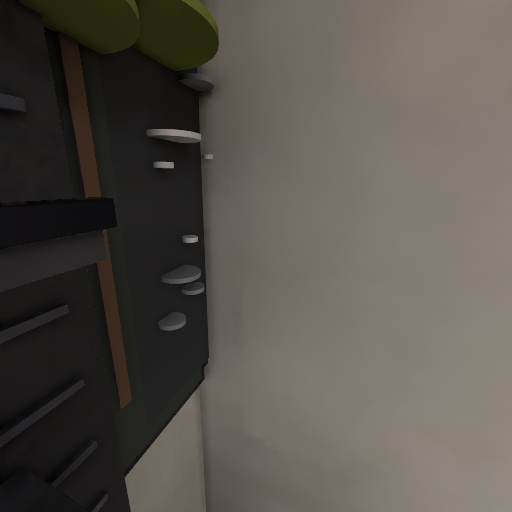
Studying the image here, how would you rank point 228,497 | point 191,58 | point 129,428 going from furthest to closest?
point 228,497
point 129,428
point 191,58

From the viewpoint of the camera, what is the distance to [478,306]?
0.585 metres

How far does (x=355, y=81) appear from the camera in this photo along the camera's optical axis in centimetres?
56.2

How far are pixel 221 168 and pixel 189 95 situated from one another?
0.193m

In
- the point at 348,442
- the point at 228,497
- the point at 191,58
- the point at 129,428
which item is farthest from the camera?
the point at 228,497

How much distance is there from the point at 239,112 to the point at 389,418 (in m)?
0.935

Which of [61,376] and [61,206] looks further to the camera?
[61,376]

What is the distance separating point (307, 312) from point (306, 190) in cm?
34.1

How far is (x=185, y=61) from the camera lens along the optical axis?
0.558 m

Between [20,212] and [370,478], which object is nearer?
[20,212]

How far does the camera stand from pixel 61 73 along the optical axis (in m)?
0.395

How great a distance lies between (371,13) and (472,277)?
591 mm

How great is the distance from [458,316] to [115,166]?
0.810 metres

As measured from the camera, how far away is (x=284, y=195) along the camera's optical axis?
26.97 inches

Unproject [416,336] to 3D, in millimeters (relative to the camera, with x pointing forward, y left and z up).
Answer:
(652, -402, -202)

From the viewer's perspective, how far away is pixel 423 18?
496 millimetres

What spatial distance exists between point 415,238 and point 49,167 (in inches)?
27.63

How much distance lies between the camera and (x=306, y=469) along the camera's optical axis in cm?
90.8

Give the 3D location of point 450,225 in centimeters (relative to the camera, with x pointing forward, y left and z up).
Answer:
(56.5, -42.2, 6.6)

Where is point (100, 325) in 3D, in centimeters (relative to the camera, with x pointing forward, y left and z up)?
(51.1, 30.5, -13.6)

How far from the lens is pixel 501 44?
0.466 metres

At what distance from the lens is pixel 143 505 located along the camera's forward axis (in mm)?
781
